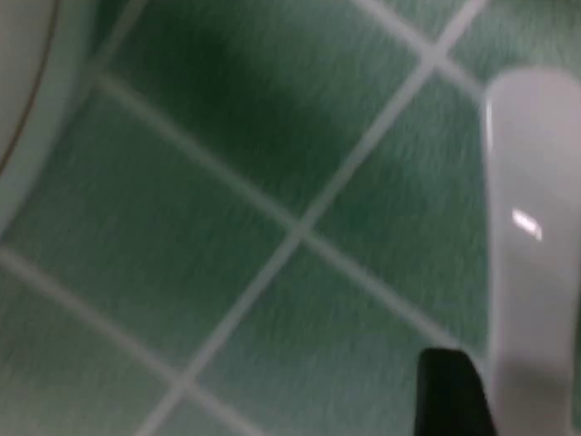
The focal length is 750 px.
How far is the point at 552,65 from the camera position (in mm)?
132

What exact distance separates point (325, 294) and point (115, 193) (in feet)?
0.149

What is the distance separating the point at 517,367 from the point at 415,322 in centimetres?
2.1

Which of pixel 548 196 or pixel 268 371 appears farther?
pixel 268 371

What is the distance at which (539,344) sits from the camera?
0.457 feet

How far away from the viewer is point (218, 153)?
0.467 feet

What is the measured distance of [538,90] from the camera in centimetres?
12.7

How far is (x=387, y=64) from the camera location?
13.5 centimetres

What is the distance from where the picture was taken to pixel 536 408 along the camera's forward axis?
0.465 feet

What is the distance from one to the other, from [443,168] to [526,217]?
0.057ft

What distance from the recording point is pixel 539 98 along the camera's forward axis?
127 mm

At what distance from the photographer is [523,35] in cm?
13.2

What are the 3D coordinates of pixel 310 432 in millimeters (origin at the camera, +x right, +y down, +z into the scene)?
(4, 44, 156)

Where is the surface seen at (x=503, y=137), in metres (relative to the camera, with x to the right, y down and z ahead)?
(0.037, -0.014, 0.130)

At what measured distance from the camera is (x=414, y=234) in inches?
5.62

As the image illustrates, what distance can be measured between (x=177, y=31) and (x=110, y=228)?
40mm

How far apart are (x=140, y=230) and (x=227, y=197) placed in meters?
0.019

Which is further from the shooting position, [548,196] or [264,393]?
[264,393]

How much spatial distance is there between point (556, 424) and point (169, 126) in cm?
9.3

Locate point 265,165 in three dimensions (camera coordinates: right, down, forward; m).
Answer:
(-0.005, -0.010, 0.142)
